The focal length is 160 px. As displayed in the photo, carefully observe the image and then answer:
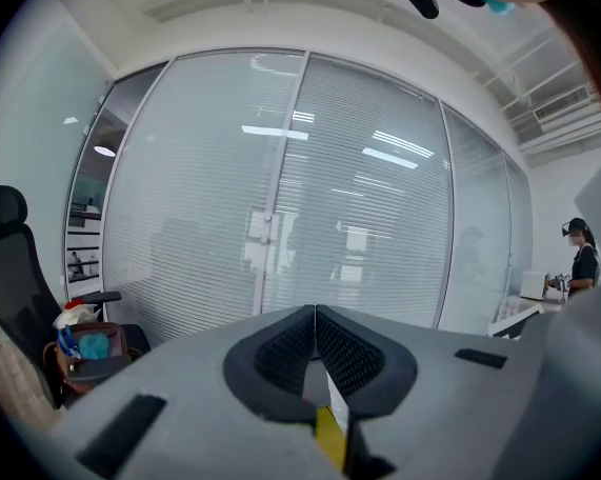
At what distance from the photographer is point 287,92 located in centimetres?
68.4

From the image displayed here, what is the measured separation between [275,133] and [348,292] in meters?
0.86

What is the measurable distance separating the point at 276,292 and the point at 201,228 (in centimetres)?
45.1

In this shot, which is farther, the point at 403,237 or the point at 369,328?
the point at 403,237

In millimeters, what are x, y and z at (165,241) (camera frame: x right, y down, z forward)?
(-673, 19, 671)

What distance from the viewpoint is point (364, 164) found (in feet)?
2.35

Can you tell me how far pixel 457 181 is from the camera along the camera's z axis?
2.430 ft

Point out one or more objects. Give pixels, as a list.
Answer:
- person (584, 261)

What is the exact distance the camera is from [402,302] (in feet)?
2.44

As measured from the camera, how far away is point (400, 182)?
0.73 meters

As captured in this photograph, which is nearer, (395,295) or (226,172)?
(226,172)

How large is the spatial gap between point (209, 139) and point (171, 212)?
16.35 inches

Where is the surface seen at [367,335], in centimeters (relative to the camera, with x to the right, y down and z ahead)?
(2.9, 4.3, 6.2)

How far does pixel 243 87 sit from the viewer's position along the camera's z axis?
67.0 centimetres

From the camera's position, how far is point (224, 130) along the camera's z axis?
0.67 m

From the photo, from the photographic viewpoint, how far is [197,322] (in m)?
0.69

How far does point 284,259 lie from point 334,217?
29.6 cm
